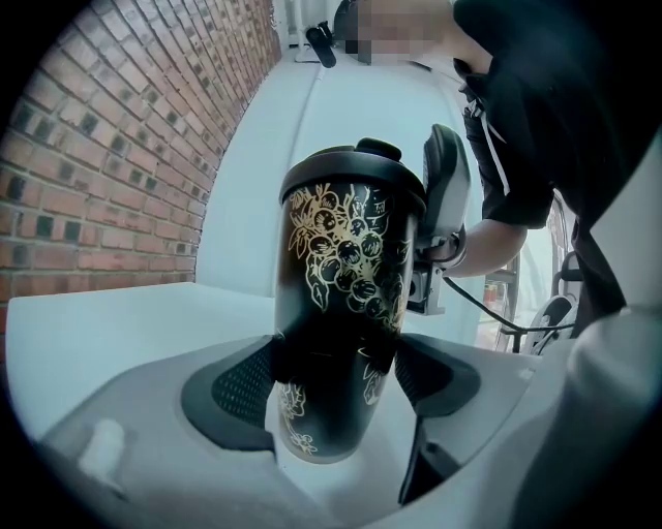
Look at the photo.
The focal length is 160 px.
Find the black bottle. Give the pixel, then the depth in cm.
(347, 301), 7.4 centimeters
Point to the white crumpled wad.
white crumpled wad not found
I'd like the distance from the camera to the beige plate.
not in this picture
